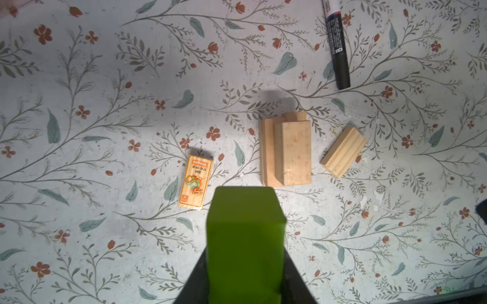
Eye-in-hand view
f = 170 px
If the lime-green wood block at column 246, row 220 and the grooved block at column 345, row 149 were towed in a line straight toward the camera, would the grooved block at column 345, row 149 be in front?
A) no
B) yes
A
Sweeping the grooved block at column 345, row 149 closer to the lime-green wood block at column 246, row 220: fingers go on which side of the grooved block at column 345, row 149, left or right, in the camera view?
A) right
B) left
A
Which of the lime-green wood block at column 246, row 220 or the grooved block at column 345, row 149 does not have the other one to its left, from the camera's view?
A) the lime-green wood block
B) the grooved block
A
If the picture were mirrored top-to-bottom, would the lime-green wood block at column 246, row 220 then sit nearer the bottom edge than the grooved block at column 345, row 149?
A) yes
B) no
B
